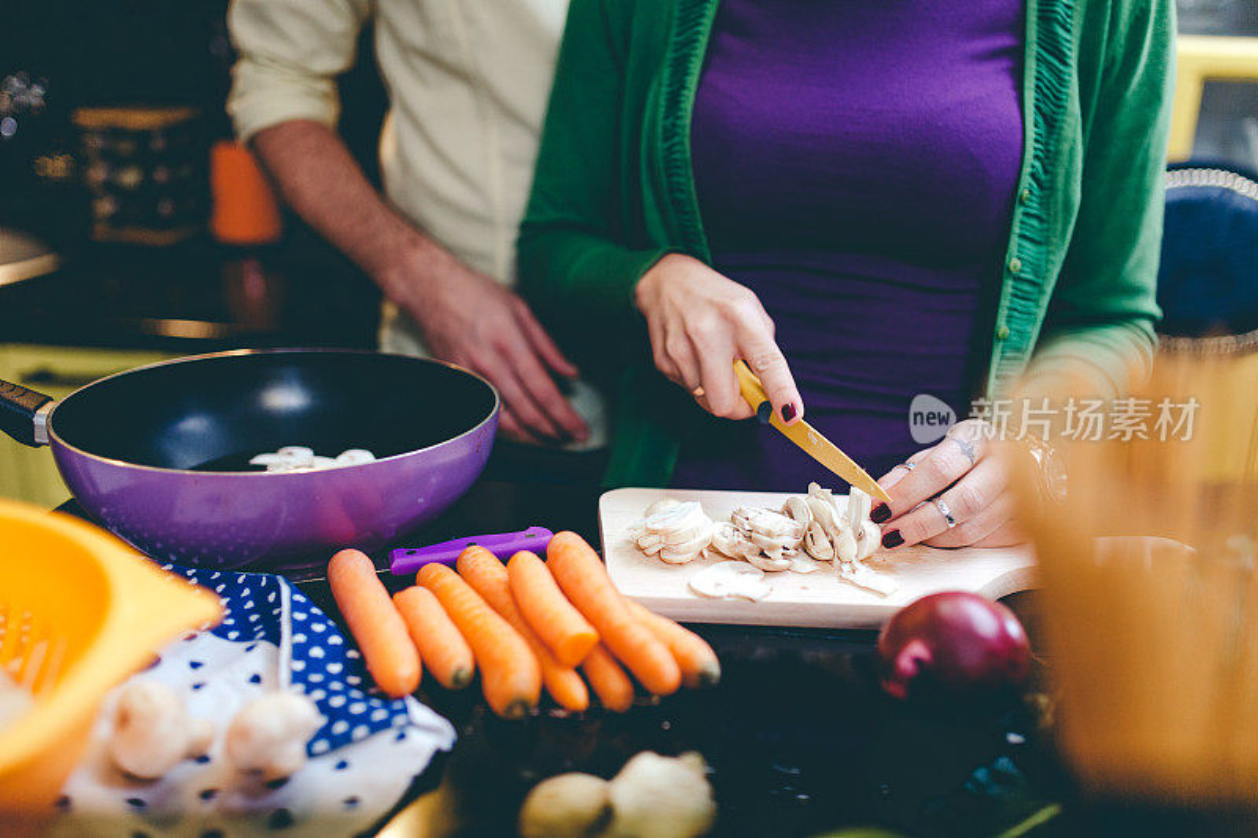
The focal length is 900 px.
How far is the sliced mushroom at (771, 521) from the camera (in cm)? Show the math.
Opposite edges: (730, 517), (801, 527)
Actual size ≈ 6.9 cm
Size in the image = √((801 - 730)² + (527 - 517)²) = 72 px
Distance from the camera = focal length × actual size / size in the image = 900 × 6.9 / 72 = 86.2 cm
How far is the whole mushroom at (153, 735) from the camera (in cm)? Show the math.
Opposite edges: (109, 731), (214, 731)
Actual size ≈ 6.1 cm
Size in the image = 214 - 109 = 105 px
Distance from the camera = focal length × actual size / size in the image = 900 × 6.1 / 105 = 52.3 cm
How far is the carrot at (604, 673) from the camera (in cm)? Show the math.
Opposite edges: (589, 653), (628, 709)
Actual size ≈ 4.9 cm
Size in the image = √((628 - 589)² + (709 - 653)²) = 68 px
Distance from the camera = focal length × actual size / size in the image = 900 × 4.9 / 68 = 64.9 cm
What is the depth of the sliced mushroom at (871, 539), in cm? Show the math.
Opposite edges: (869, 522), (867, 559)
Actual size ≈ 3.6 cm
Size in the image = √((869 - 867)² + (559 - 522)²) = 37 px
Distance from the camera = focal length × actual size / size in the image = 900 × 3.6 / 37 = 87.6 cm
